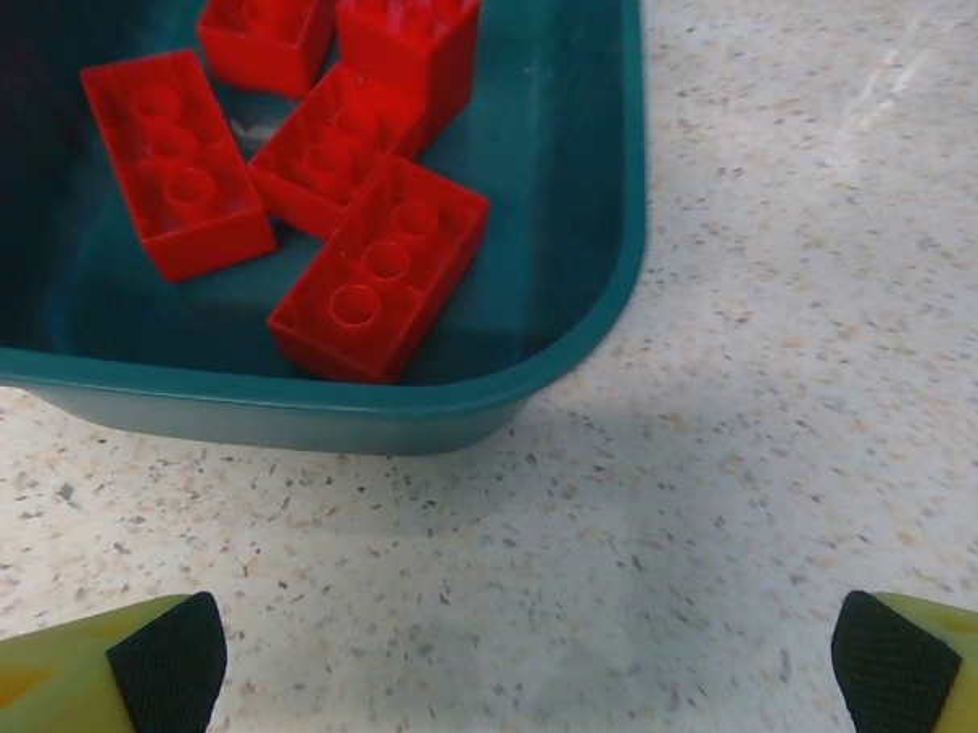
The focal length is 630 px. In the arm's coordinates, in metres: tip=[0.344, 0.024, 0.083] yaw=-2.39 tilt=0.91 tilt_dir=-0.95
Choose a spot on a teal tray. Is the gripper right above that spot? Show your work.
Teal tray: pixel (126, 350)
Spot straight below the gripper: (480, 653)
Offset right in the image ~ -0.099 m
Offset up in the image ~ 0.076 m
Image right, in the arm's axes = (cos(yaw), sin(yaw)) = (cos(-2.39), sin(-2.39)) = (-0.731, -0.683)
Image up, in the arm's axes = (-sin(yaw), cos(yaw)) = (0.683, -0.731)
Move = offset right * image right + offset up * image up = -0.099 * (-0.731, -0.683) + 0.076 * (0.683, -0.731) = (0.124, 0.012) m
Target = tip + move = (0.344, 0.024) + (0.124, 0.012) = (0.468, 0.036) m
Length of the move = sqrt(0.124**2 + 0.012**2) = 0.125 m
Lined up (within 0.02 m)? 0.125 >= 0.02, so no
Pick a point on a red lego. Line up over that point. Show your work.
Red lego: pixel (187, 189)
Spot straight below the gripper: (480, 653)
Offset right in the image ~ -0.085 m
Offset up in the image ~ 0.117 m
Image right, in the arm's axes = (cos(yaw), sin(yaw)) = (cos(-2.39), sin(-2.39)) = (-0.731, -0.683)
Image up, in the arm's axes = (-sin(yaw), cos(yaw)) = (0.683, -0.731)
Move = offset right * image right + offset up * image up = -0.085 * (-0.731, -0.683) + 0.117 * (0.683, -0.731) = (0.142, -0.027) m
Target = tip + move = (0.344, 0.024) + (0.142, -0.027) = (0.486, -0.003) m
Length of the move = sqrt(0.142**2 + (-0.027)**2) = 0.145 m
Lined up before moving (within 0.02 m)? 0.145 >= 0.02, so no
